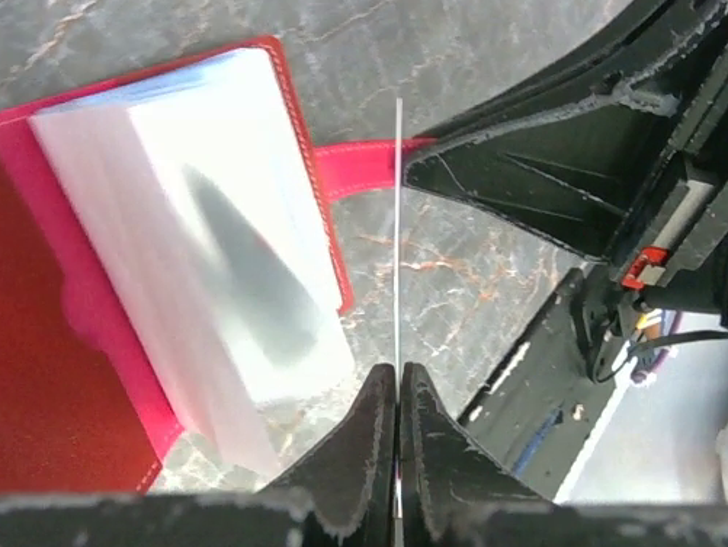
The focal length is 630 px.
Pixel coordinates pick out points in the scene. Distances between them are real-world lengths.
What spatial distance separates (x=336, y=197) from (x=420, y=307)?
0.254ft

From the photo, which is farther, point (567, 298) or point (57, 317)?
point (567, 298)

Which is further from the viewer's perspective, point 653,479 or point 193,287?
point 653,479

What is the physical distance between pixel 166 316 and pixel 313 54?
0.115 m

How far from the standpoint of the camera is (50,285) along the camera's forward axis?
0.172 metres

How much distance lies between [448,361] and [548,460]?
0.129 metres

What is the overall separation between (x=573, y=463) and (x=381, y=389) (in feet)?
1.108

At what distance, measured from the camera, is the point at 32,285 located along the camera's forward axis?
16.9cm

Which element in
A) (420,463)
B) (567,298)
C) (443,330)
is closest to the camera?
(420,463)

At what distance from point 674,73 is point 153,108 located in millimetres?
138

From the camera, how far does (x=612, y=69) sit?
0.185 metres

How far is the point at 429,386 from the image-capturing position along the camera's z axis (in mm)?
124

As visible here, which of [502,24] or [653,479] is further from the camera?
[653,479]

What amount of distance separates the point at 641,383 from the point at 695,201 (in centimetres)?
35.7

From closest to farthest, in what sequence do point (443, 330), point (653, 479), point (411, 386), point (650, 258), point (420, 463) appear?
point (420, 463)
point (411, 386)
point (650, 258)
point (443, 330)
point (653, 479)

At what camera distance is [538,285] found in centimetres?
37.0

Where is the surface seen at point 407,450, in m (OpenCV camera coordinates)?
(0.006, 0.026, 0.091)

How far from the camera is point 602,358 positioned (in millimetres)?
417

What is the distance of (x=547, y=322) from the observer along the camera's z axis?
38.0 cm

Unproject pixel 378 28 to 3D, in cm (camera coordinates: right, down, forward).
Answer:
(0.6, -9.9, 25.9)

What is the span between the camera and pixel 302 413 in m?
0.243

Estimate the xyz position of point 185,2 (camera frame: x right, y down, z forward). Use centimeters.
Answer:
(-5.4, -8.3, 19.9)

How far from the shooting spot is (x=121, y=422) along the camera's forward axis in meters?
0.188
